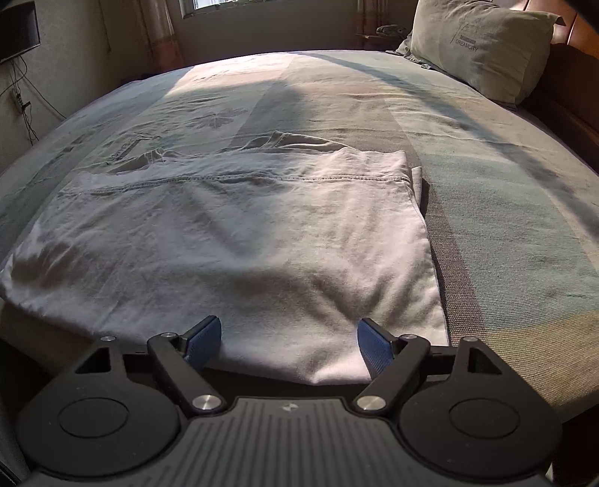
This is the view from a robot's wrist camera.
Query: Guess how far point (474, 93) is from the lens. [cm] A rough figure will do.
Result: 54 cm.
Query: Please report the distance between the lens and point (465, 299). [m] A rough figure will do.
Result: 0.17 m.
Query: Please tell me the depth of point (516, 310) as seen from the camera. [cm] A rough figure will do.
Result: 15 cm.
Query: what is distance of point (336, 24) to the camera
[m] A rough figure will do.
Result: 1.73 m.
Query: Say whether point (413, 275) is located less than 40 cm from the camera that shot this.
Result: Yes.
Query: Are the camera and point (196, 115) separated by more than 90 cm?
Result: No.
